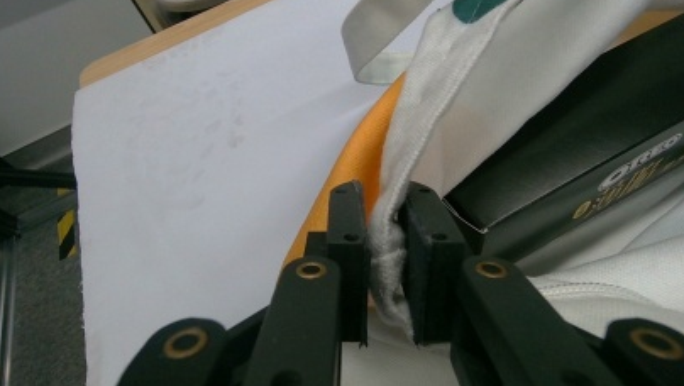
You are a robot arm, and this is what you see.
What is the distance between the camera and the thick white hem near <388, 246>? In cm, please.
Roughly 9.1 cm.

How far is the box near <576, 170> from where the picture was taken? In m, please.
Roughly 0.138 m.

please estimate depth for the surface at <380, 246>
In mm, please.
Roughly 92 mm.

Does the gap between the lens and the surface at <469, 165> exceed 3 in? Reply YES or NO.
YES.

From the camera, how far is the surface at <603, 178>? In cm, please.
Roughly 14.7 cm.

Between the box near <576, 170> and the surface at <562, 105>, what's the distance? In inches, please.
Roughly 1.4 in.

